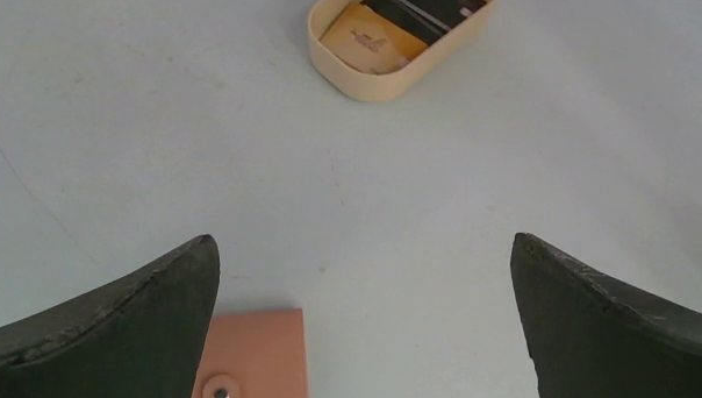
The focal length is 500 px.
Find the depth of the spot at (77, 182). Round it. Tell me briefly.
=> Around 39 centimetres.
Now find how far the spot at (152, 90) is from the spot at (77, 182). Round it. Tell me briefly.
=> Roughly 10 centimetres in a straight line.
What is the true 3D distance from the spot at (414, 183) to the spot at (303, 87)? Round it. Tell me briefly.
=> It's about 13 centimetres.
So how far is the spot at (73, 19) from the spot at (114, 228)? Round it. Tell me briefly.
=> It's about 22 centimetres.
